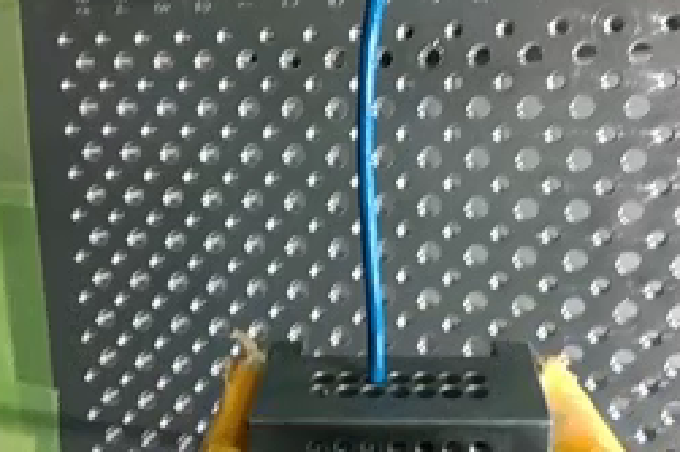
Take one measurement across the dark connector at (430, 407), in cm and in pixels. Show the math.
Actual size ≈ 4.3 cm
Opposite edges: (253, 407), (545, 407)
Size in the image = 545 - 253 = 292 px
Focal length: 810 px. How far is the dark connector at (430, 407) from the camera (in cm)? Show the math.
Distance from the camera = focal length × actual size / size in the image = 810 × 4.3 / 292 = 11.9 cm
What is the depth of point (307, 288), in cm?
36.3
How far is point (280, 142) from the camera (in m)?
0.35
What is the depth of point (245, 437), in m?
0.12
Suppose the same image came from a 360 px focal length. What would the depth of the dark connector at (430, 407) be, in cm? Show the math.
Distance from the camera = focal length × actual size / size in the image = 360 × 4.3 / 292 = 5.3 cm
